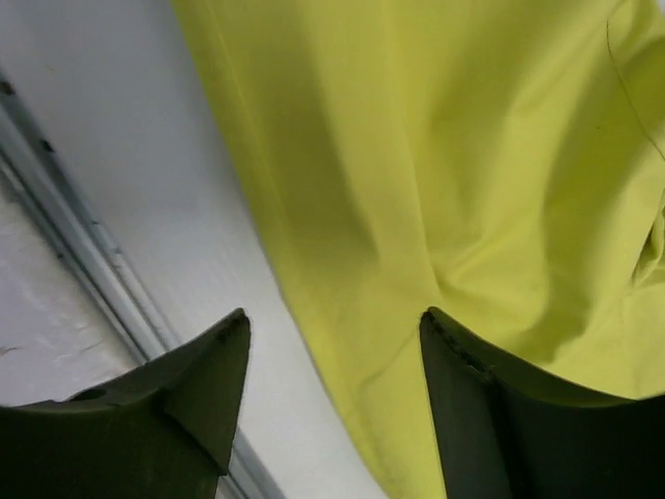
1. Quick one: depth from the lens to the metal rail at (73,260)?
0.172 meters
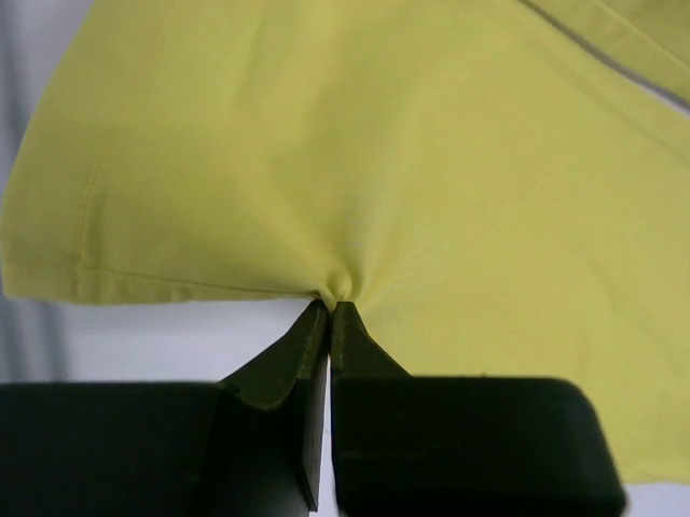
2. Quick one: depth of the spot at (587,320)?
0.232 meters
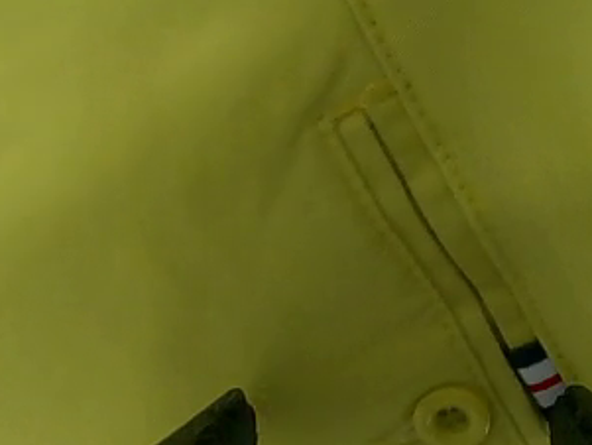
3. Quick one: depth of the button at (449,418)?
0.148 meters
